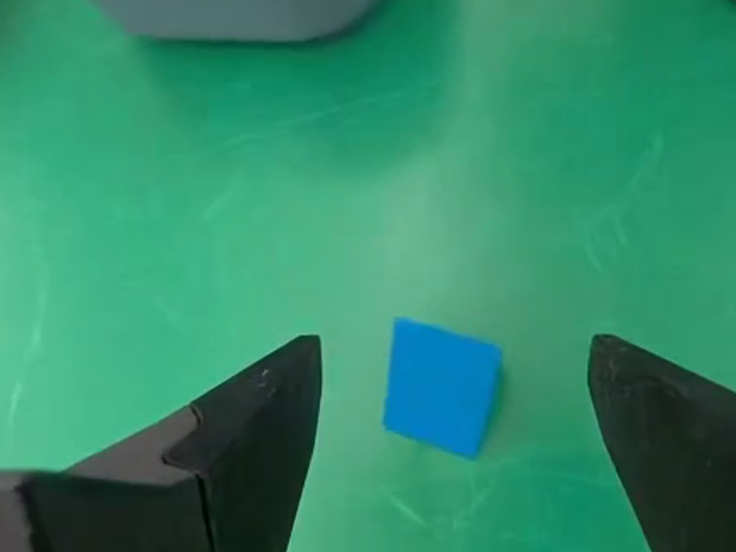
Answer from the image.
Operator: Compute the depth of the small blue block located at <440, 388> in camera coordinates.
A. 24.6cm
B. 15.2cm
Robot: B
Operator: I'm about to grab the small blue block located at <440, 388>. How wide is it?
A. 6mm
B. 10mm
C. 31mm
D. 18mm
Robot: C
